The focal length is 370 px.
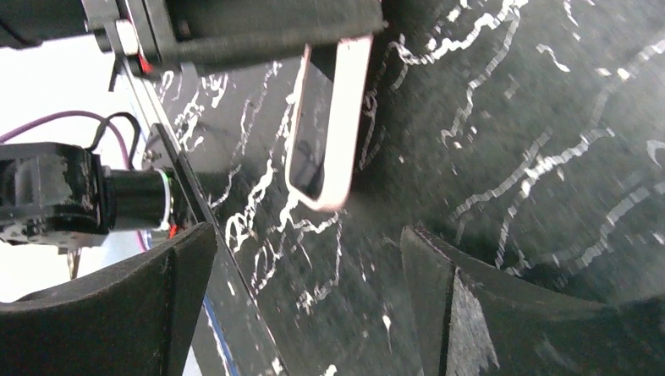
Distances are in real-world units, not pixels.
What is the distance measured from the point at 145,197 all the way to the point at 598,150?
1.151 ft

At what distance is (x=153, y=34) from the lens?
104 mm

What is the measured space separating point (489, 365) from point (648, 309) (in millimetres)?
38

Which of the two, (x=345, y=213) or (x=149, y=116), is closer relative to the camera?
(x=345, y=213)

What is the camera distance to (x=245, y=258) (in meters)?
0.284

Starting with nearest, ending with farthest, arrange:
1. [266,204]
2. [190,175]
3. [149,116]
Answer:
[266,204], [190,175], [149,116]

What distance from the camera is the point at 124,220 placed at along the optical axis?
1.116ft

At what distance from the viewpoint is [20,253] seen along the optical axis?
4.573ft

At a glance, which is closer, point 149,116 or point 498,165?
point 498,165

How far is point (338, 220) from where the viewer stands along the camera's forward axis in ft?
0.690

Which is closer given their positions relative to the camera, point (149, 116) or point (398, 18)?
point (398, 18)

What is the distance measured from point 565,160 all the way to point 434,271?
0.067 m

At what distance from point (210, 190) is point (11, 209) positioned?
14.4 cm

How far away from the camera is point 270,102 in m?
0.260

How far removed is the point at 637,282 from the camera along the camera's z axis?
11.6 centimetres

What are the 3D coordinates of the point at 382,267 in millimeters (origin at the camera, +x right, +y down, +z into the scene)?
(26, 41, 188)

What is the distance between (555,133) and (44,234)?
34.8 centimetres

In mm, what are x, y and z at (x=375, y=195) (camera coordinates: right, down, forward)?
(22, 4, 191)

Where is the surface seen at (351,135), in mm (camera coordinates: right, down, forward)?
(8, -21, 147)

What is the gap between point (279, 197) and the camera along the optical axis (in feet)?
0.827

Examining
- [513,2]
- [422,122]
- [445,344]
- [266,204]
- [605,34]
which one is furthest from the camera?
[266,204]

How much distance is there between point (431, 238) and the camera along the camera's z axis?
12.3 centimetres

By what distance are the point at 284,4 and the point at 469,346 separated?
4.60 inches
